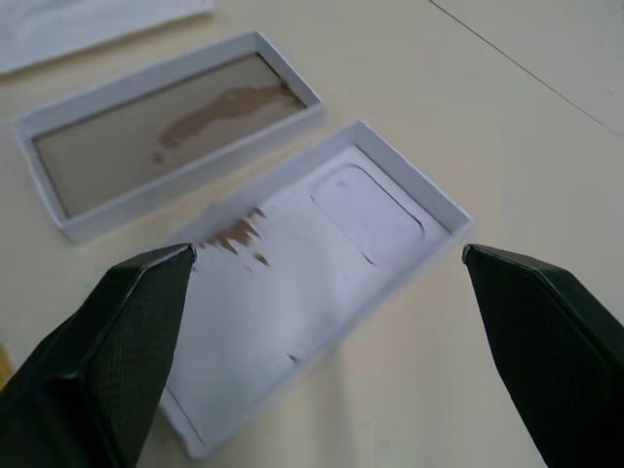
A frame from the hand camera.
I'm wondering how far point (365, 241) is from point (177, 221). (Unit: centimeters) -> Estimated: 11.3 centimeters.
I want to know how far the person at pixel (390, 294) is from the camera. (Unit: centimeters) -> I don't see any person in this image.
